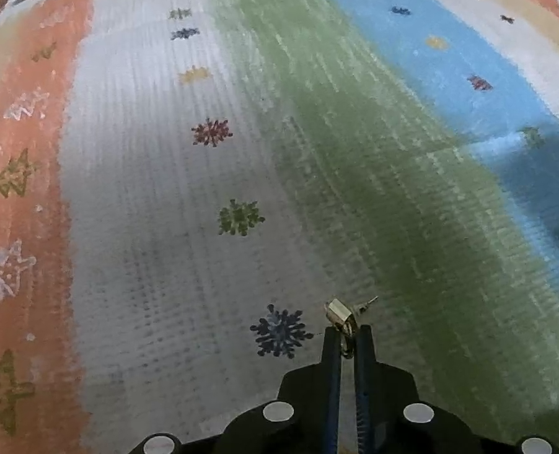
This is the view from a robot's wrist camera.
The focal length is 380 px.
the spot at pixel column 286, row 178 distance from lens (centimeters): 18.9
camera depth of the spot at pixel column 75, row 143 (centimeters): 20.7
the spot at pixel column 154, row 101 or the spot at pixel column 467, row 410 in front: spot at pixel column 467, row 410
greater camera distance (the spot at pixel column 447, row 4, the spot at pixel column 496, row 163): spot at pixel column 447, row 4
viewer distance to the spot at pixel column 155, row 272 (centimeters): 16.2
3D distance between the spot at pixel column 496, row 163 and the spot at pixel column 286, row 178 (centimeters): 12.3
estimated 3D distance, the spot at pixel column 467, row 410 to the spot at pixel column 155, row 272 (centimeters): 14.3
